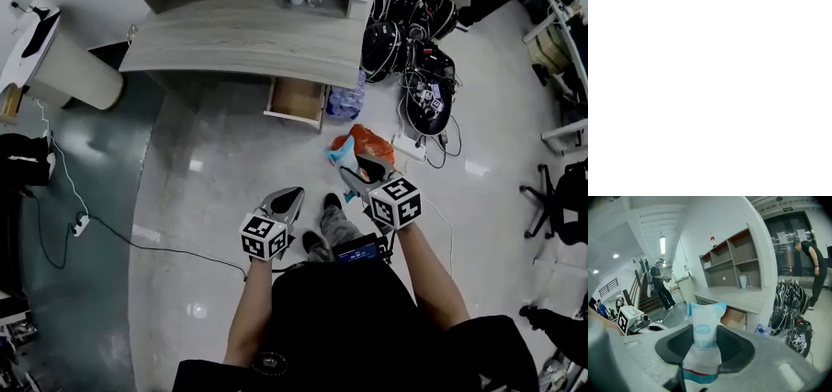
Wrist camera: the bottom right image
Q: Give the 3D distance separating pixel x=681, y=253 and the packet near x=706, y=341.
A: My estimate is 2.638 metres.
Q: Give the 3D distance separating the drawer near x=735, y=316 and pixel x=661, y=304.
A: My estimate is 2.874 metres.
Q: Give the 3D distance separating pixel x=682, y=266 and pixel x=722, y=297.
A: My estimate is 2.378 metres.
Q: Give the 3D distance separating pixel x=717, y=312 and pixel x=688, y=273.
A: My estimate is 1.952 metres.
Q: how far away is the packet near x=706, y=341 from the camera in this shot
A: Maybe 0.098 metres.
